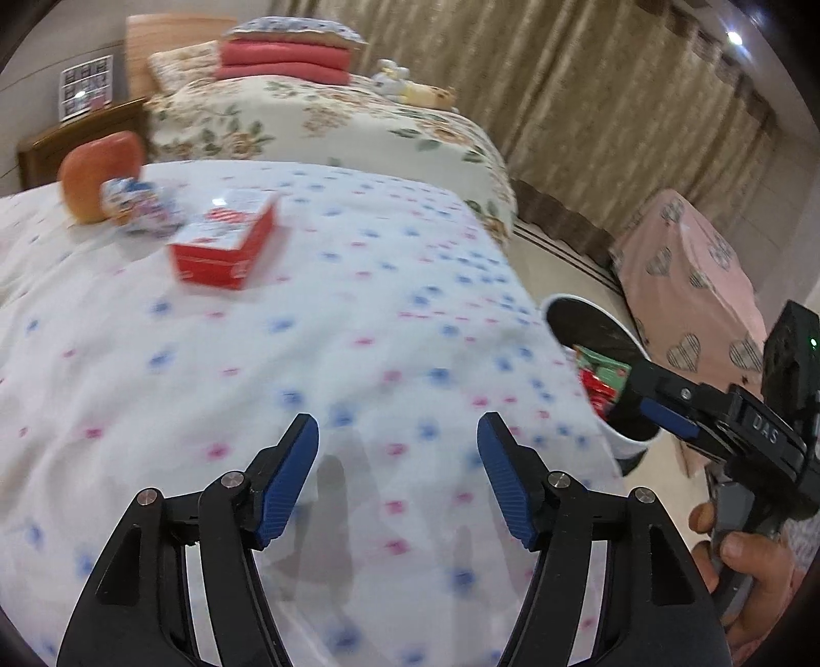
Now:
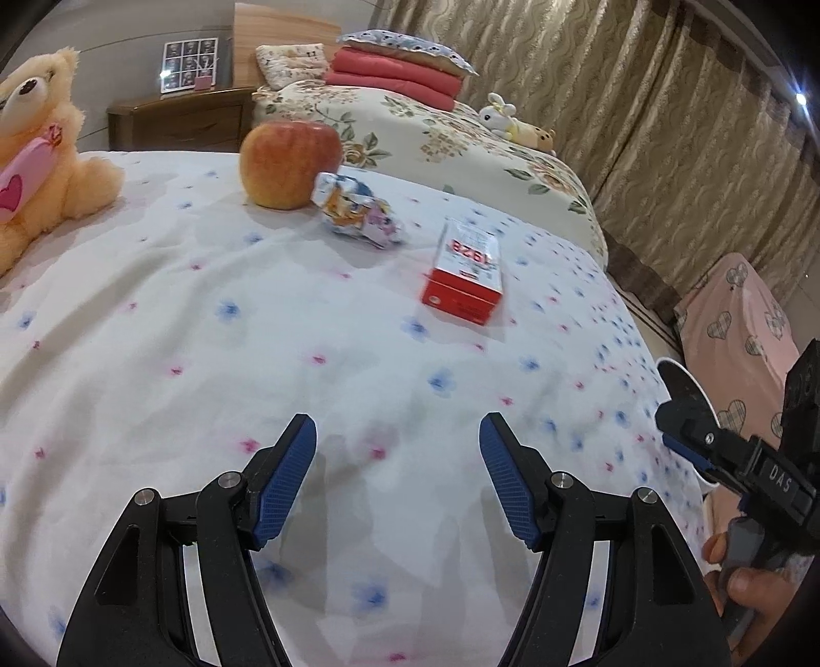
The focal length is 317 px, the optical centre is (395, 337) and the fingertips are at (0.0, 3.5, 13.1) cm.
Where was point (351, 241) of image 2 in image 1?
[140, 236]
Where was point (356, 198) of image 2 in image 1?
[122, 198]
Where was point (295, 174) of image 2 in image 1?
[91, 189]
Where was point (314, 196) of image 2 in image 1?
[103, 204]
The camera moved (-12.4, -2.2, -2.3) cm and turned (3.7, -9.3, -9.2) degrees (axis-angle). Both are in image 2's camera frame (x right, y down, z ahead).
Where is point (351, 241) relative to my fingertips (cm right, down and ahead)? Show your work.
Same point in image 1: (140, 236)
Lens distortion: too large to triangulate
Depth ≈ 23.7 cm
Right of the camera ≈ -3.4 cm
Down from the camera ≈ -7.4 cm
Offset = (right, down, depth) − fingertips = (-3.4, -7.4, 23.7) − (0.0, 3.5, 13.1) = (-3.4, -10.9, 10.6) cm
Would the fingertips close on that exact spot? no
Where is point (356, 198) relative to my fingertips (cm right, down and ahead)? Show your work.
Same point in image 1: (122, 198)
Lens distortion: too large to triangulate
Depth ≈ 20.5 cm
Right of the camera ≈ -2.7 cm
Down from the camera ≈ -9.7 cm
Offset = (right, down, depth) − fingertips = (-2.7, -9.7, 20.5) − (0.0, 3.5, 13.1) = (-2.7, -13.2, 7.4) cm
Would the fingertips close on that exact spot? no
